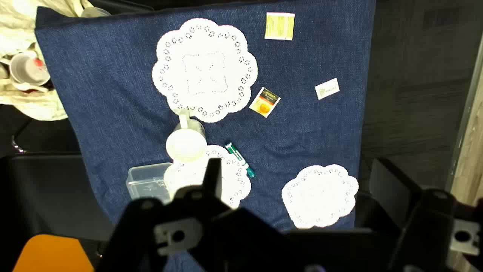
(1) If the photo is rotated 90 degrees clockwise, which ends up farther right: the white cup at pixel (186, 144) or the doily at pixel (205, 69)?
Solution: the doily
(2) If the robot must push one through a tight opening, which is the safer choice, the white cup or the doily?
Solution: the white cup
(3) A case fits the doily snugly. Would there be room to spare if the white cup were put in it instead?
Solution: yes
